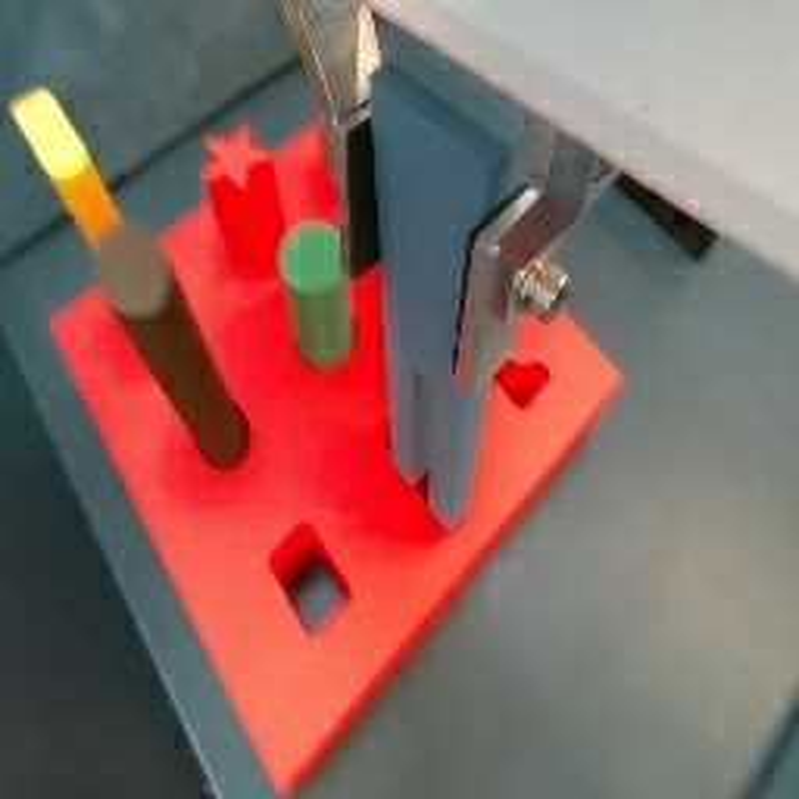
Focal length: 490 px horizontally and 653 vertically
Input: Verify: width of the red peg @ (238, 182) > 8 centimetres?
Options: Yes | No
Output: No
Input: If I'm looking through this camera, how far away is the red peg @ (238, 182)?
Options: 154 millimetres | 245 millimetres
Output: 245 millimetres
